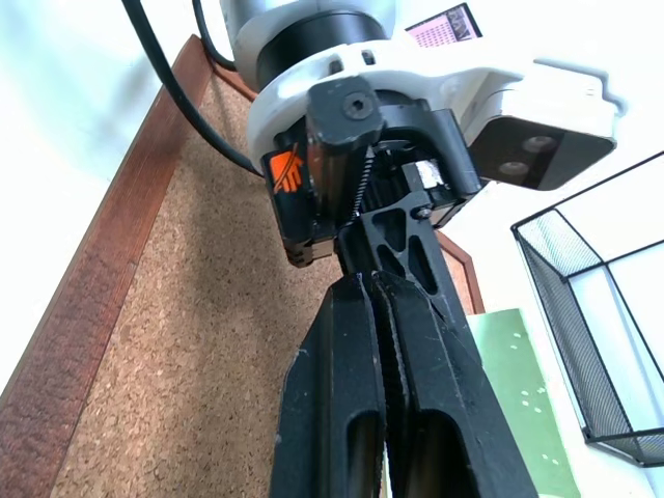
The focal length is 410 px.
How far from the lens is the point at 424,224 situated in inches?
4.29

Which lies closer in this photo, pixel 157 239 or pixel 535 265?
pixel 157 239

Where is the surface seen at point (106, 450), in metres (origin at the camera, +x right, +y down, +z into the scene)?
(-0.058, 0.053, 0.106)

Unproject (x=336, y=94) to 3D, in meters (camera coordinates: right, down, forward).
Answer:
(0.002, -0.034, 0.089)

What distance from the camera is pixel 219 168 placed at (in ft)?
0.614

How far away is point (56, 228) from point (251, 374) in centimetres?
8.2

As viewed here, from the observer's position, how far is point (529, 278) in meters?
0.526

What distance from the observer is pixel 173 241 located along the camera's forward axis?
15.1cm

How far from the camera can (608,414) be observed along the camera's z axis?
1.524 ft

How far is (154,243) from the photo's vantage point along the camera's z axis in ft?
0.474

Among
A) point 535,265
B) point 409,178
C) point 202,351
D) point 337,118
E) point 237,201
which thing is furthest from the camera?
point 535,265

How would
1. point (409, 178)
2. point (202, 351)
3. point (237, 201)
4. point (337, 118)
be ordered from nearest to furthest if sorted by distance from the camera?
point (337, 118) → point (409, 178) → point (202, 351) → point (237, 201)

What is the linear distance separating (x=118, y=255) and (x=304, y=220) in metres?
0.065

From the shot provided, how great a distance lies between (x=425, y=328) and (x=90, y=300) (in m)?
0.098

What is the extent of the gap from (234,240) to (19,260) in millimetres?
76

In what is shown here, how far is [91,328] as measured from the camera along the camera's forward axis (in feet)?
0.377

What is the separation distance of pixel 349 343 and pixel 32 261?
4.26 inches

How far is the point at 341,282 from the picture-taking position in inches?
3.53

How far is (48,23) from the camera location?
0.166 meters

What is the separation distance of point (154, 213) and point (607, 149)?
153 mm

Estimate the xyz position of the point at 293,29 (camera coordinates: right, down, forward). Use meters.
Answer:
(-0.011, -0.071, 0.130)

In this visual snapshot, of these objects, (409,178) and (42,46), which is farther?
(42,46)

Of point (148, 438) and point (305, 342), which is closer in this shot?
point (305, 342)
